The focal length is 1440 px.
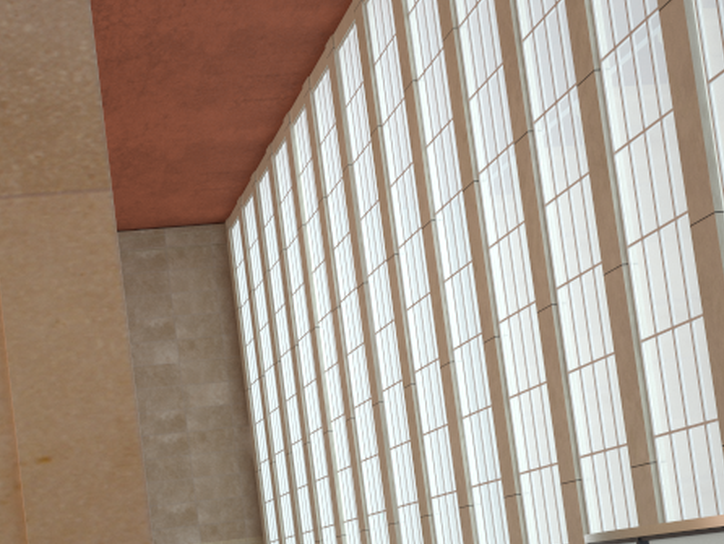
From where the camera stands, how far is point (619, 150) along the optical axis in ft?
85.5

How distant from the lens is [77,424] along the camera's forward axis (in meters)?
6.25

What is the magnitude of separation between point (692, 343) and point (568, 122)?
234 inches

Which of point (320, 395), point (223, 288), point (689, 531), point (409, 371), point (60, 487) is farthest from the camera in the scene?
point (223, 288)

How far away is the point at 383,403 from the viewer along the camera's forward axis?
41.3 m

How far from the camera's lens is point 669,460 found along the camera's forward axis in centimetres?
2481

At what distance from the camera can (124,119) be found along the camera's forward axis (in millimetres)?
47954

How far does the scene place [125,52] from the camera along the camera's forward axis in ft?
139

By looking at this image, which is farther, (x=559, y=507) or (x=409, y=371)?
(x=409, y=371)

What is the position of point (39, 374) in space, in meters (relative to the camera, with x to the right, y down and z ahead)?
(-1.42, 0.44, 6.26)

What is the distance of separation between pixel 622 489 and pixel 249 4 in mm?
19481

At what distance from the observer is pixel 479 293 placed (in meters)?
32.9

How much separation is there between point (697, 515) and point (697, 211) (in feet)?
16.3

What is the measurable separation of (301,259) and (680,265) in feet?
86.3

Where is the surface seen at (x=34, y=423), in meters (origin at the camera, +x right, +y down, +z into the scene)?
(-1.43, 0.65, 6.20)

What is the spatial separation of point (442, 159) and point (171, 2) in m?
9.39

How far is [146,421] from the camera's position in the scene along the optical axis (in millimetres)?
60124

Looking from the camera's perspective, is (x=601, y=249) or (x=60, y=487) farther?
(x=601, y=249)

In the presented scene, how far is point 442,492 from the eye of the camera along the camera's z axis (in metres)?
36.8

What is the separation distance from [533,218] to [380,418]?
515 inches

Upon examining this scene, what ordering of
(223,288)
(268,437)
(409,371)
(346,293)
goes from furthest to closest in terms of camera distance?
1. (223,288)
2. (268,437)
3. (346,293)
4. (409,371)

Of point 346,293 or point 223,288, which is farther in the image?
point 223,288

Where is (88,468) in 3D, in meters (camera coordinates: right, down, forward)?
(-1.20, 0.86, 6.22)
